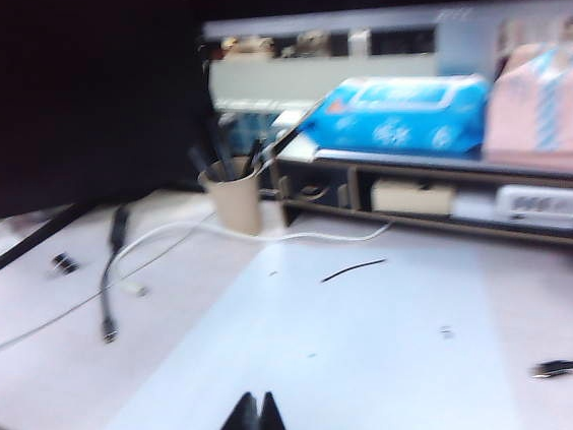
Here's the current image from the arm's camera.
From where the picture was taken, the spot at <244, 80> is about 0.831 m away.
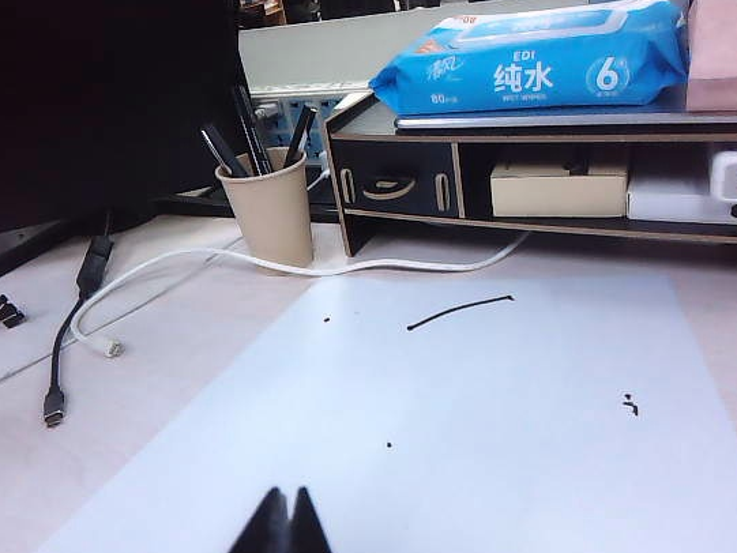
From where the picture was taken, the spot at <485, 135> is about 0.424 m away.
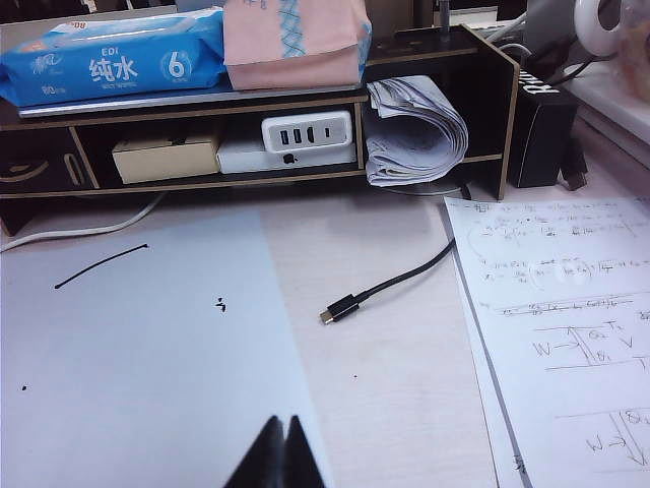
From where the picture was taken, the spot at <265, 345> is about 0.302 m away.
